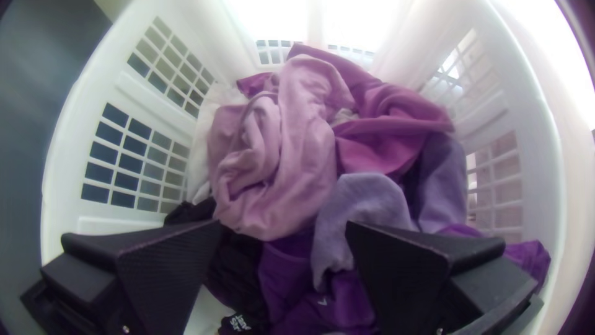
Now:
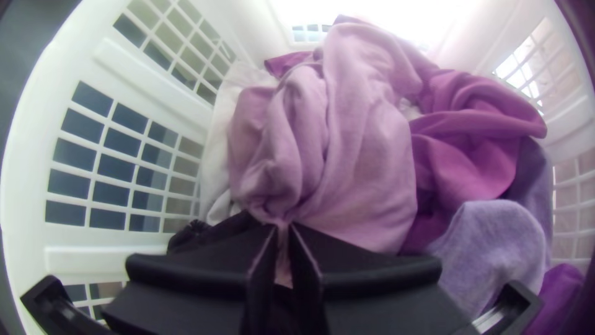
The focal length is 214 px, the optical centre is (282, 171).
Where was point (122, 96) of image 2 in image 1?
[134, 113]
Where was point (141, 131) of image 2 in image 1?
[147, 138]
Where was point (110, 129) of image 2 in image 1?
[127, 136]
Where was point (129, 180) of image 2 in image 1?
[139, 172]
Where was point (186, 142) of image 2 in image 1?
[177, 146]
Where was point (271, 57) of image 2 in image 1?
[241, 78]
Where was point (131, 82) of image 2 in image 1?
[141, 103]
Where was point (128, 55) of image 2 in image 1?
[138, 83]
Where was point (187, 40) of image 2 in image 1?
[178, 69]
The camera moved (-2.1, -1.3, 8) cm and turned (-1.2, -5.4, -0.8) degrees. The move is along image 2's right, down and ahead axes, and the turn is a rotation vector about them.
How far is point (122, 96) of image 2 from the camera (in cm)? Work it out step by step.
Match in image 1: (134, 113)
Lens distortion: too large to triangulate
Estimated depth ≈ 12.3 cm
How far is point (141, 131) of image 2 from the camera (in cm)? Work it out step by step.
Match in image 1: (147, 138)
Lens distortion: too large to triangulate
Estimated depth ≈ 14.7 cm
